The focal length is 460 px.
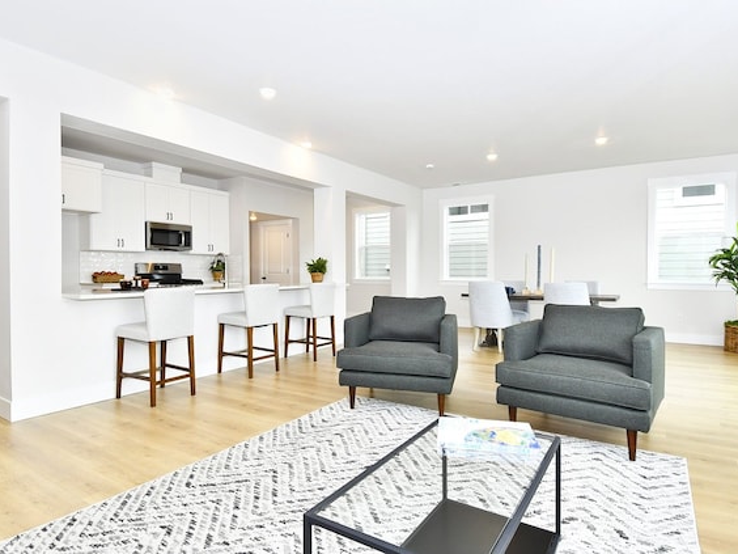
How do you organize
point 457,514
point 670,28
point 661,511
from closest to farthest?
1. point 457,514
2. point 661,511
3. point 670,28

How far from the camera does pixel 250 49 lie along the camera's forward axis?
10.4 ft

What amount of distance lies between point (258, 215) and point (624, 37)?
6.49 m

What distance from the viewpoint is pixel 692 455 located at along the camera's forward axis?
272 cm

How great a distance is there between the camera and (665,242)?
22.3ft

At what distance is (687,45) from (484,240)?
507cm

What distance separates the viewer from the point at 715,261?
6148 mm

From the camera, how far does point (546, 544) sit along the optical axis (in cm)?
171

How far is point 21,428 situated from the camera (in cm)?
299

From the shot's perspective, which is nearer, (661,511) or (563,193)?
(661,511)

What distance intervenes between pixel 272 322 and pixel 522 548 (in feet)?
11.6

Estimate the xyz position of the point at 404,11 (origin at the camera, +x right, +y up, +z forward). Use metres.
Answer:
(0.21, 1.60, 2.76)

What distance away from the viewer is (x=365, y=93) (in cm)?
400

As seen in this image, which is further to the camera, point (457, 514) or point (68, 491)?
point (68, 491)

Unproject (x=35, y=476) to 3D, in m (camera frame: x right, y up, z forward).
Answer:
(-1.75, -1.05, 2.33)

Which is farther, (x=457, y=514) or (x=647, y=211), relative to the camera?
(x=647, y=211)

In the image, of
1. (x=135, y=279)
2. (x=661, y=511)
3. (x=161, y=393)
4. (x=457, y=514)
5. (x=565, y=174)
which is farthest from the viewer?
(x=565, y=174)

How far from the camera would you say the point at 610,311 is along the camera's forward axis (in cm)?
323

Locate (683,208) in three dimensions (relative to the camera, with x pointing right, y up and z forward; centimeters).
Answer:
(449, 97, 666)

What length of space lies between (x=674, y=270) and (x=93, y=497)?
7.46 meters

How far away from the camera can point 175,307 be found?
3748 mm

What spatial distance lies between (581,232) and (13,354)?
7350 mm

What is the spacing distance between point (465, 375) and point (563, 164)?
3.93m
